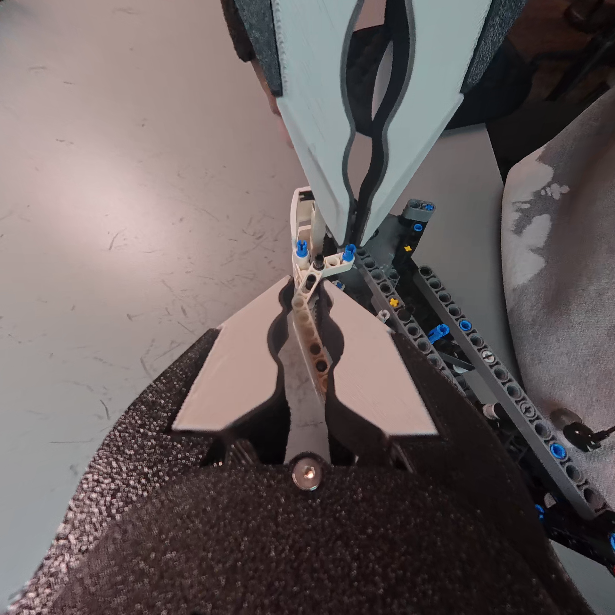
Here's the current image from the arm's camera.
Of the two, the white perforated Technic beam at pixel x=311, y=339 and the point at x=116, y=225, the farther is the point at x=116, y=225.
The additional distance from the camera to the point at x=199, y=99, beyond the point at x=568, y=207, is 0.075 m.
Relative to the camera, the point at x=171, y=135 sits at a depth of 0.234 m.
